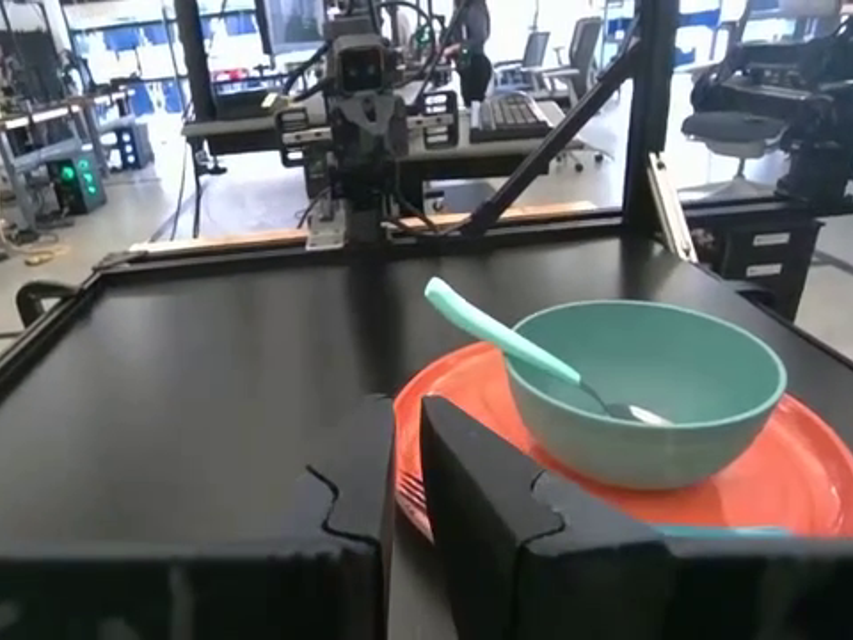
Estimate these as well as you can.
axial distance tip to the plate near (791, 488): 16.8 centimeters
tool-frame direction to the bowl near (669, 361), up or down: down
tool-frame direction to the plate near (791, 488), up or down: down
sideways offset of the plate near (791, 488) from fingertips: 22.8 centimeters to the right
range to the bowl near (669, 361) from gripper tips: 33.6 centimeters
